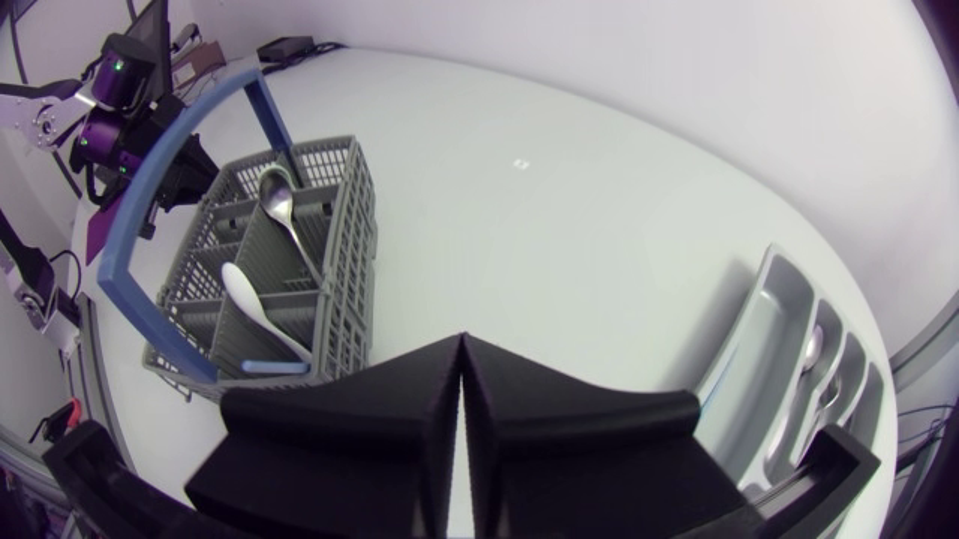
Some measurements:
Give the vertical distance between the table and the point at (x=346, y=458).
approx. 8.8 inches
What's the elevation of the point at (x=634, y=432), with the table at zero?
approx. 8.9 inches
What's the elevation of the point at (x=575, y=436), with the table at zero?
approx. 8.9 inches
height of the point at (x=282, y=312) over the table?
approx. 3.4 inches
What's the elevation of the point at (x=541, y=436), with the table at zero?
approx. 8.9 inches
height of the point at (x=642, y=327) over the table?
approx. 0.0 inches
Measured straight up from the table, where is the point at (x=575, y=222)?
approx. 0.0 inches
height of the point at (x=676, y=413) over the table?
approx. 8.9 inches
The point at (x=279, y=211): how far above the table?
approx. 4.2 inches
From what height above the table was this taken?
approx. 10.6 inches
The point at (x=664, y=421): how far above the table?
approx. 8.9 inches
